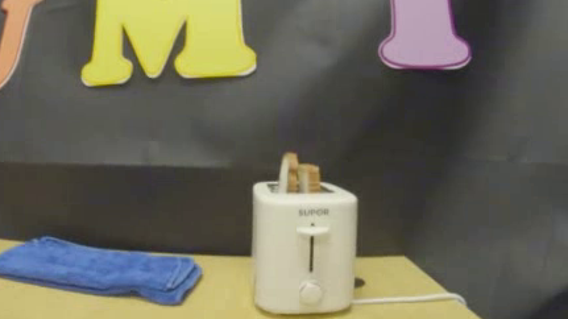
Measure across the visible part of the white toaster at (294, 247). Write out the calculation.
True size ≈ 12.3 cm
Edge pixels: (252, 247), (355, 247)
Apparent size = 355 − 252 = 103 px
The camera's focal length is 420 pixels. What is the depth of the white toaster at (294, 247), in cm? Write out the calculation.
Depth = focal length × true size ÷ apparent size = 420 × 12.3 ÷ 103 = 50.2 cm
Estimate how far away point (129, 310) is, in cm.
49.7
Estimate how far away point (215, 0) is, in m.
0.712
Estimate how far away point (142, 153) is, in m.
0.752
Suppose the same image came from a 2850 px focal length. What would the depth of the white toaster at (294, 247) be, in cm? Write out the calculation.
Depth = focal length × true size ÷ apparent size = 2850 × 12.3 ÷ 103 = 340.3 cm
